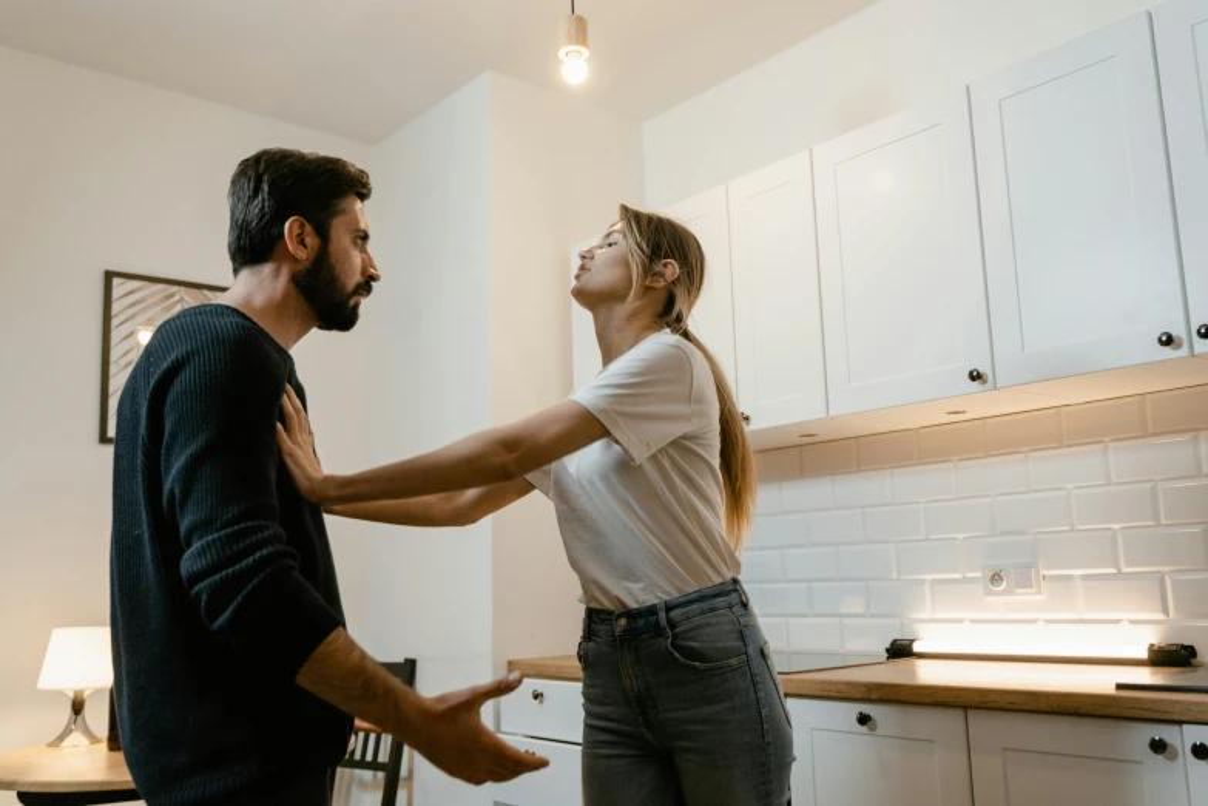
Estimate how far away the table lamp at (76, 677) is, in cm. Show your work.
Opposite edges: (74, 626), (74, 747)
Actual span ≈ 33.5 cm
Apparent span = 747 − 626 = 121 px
Focal length ≈ 1030 px
Distance = focal length × actual span ÷ apparent span = 1030 × 33.5 ÷ 121 = 285.2 cm
